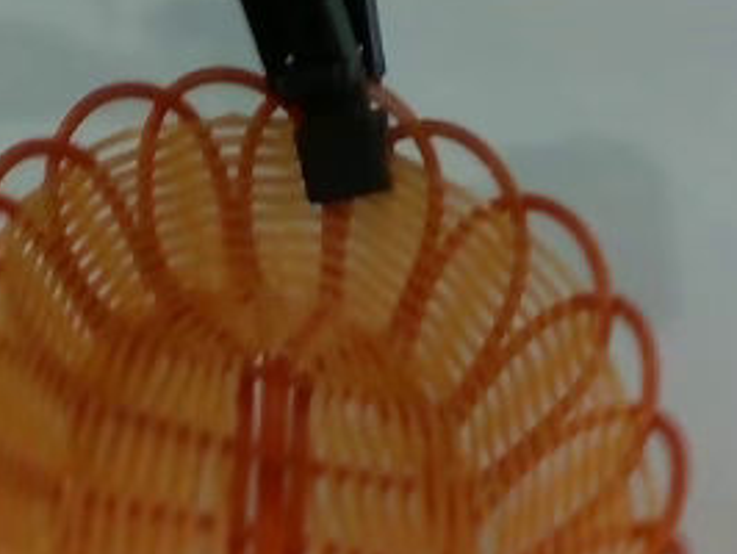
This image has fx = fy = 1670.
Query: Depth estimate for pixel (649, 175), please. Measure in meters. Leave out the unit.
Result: 0.589
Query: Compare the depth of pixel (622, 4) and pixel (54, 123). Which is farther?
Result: pixel (622, 4)
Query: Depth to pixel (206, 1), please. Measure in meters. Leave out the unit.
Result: 0.622
